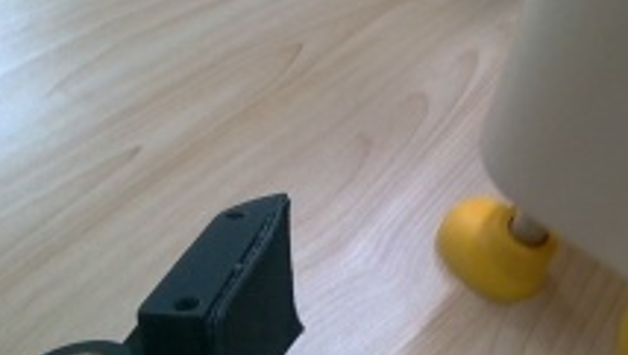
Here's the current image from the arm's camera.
Query: Need depth of pixel (236,10) from the camera.
a) 191 mm
b) 109 mm
c) 335 mm
Result: c) 335 mm
Query: How far away from the viewer does pixel (515,7) sit?
a) 181 mm
b) 257 mm
c) 127 mm
d) 366 mm
Result: d) 366 mm
Query: Need depth of pixel (576,353) from the camera.
a) 355 mm
b) 225 mm
c) 142 mm
Result: b) 225 mm
